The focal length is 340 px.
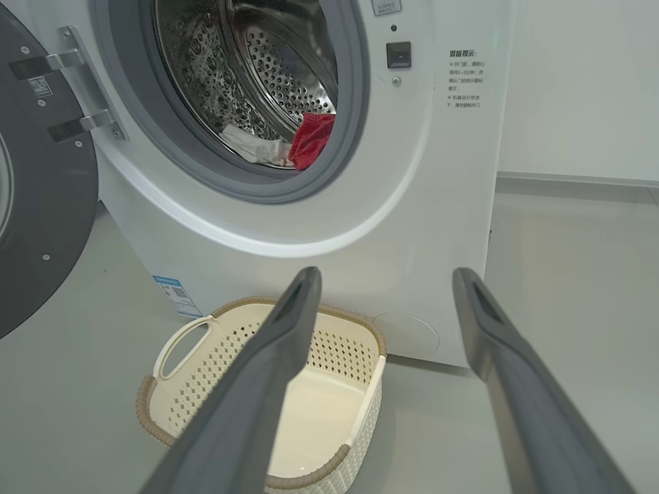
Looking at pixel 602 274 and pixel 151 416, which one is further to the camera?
pixel 602 274

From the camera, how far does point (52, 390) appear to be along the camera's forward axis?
624 mm

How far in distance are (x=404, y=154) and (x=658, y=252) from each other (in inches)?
26.93

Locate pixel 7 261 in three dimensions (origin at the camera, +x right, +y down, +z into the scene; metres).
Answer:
(-0.345, 0.016, 0.393)

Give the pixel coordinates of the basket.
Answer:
(147, 419)

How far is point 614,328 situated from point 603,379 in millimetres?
115

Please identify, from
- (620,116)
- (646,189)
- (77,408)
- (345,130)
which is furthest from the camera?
(646,189)

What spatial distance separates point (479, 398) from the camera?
18.14 inches

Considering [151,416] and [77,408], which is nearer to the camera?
[151,416]

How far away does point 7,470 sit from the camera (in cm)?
51.5

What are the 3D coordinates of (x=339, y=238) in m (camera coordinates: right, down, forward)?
(0.013, -0.010, 0.427)

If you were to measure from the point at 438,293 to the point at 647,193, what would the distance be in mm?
807

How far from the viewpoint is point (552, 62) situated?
67.4cm

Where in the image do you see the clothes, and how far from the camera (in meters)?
[312,137], 0.441 meters

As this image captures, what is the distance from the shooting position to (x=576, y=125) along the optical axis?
0.725m

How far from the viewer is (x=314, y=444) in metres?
0.455

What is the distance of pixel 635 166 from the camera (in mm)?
720

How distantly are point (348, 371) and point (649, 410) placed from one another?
420mm

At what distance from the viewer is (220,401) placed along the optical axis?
0.064 meters
